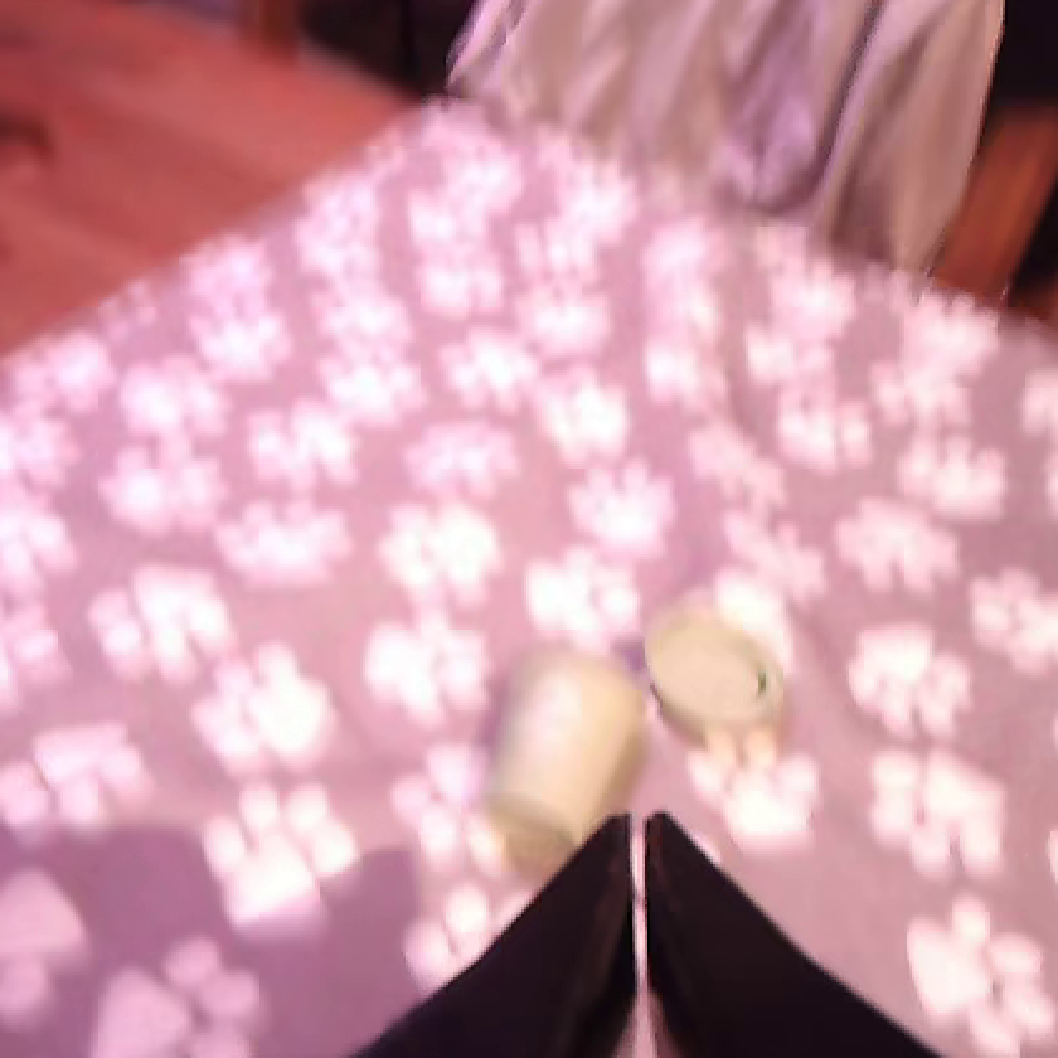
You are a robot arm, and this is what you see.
**Along the horizontal axis of the image, is the paw-print cloth located at [182, 603] left or right of the cup?**
left

**Based on the photo, is the cup too wide to grip with fingers that open to 0.05 m?**
nope

